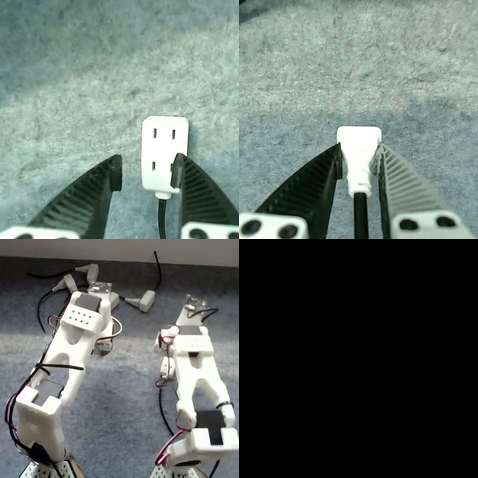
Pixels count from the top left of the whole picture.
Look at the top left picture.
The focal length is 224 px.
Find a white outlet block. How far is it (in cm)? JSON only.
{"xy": [164, 144], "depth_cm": 14.5}
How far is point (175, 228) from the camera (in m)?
0.176
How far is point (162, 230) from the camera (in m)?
0.176
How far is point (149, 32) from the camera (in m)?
0.156
